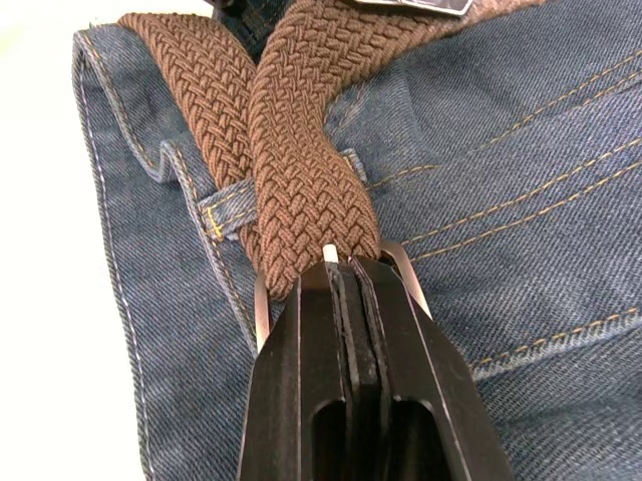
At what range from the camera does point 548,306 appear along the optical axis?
0.090 m

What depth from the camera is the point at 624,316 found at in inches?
3.35

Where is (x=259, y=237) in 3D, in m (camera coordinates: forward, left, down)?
(0.110, 0.017, 0.000)

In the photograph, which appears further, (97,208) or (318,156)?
(97,208)

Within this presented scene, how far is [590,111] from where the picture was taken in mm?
109

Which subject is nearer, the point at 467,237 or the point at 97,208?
the point at 467,237

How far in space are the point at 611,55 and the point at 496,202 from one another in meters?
0.074

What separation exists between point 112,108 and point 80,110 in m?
0.019

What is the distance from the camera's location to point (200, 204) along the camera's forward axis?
11.6 centimetres

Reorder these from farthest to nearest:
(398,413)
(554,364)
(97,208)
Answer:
(97,208) → (554,364) → (398,413)

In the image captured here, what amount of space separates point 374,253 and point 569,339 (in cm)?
4.7

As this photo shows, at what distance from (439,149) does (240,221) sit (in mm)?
67

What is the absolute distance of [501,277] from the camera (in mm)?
97

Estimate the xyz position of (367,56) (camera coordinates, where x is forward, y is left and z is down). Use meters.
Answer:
(0.126, -0.015, -0.058)

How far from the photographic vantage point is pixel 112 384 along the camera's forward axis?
4.62 inches

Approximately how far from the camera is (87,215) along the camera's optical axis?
16.0 cm

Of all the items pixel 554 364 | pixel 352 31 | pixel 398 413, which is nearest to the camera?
pixel 398 413

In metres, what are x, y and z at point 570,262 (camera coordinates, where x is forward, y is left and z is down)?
(0.094, -0.061, 0.006)

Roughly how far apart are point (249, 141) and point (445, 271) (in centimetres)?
6.6

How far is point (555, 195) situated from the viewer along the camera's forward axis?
0.337ft

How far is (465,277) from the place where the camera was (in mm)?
101

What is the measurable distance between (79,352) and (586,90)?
0.187 metres

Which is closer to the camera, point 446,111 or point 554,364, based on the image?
point 554,364
